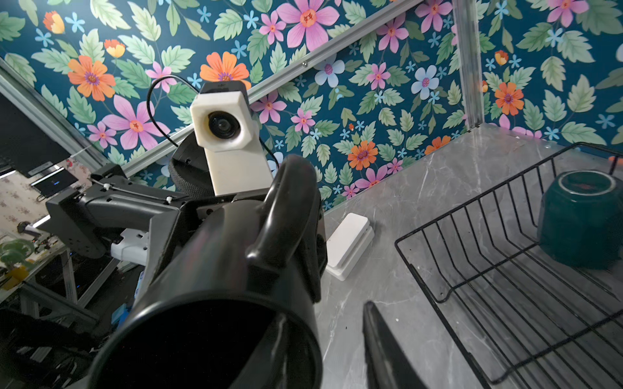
Q1. How far forward is the dark green mug, measured from the fingertips along where the gripper points? In cm, please. Number only.
A1. 16.1

Q2. Side offset from my fingertips to the dark green mug? In cm, please. Number only. Positive means right.
A2. +31.9

